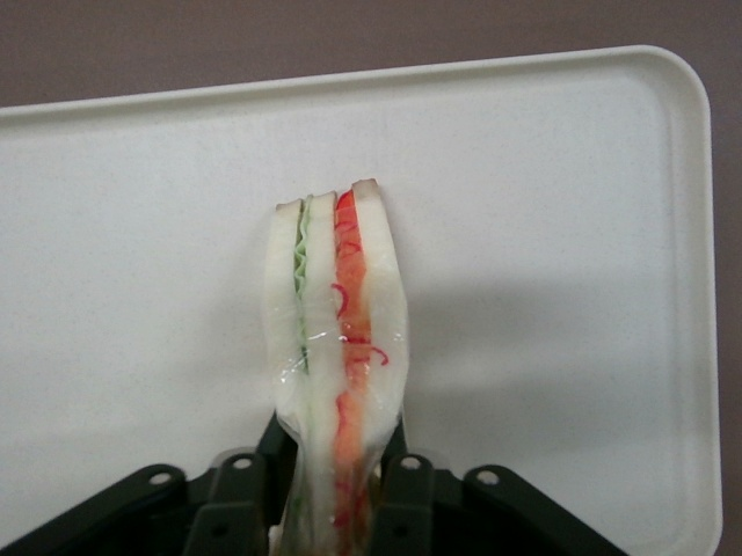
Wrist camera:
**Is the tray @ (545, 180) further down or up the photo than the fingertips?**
Up.

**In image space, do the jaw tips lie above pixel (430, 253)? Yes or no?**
No.

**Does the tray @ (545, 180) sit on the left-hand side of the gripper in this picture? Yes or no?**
No.

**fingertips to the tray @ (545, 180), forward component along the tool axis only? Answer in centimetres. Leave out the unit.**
6.2

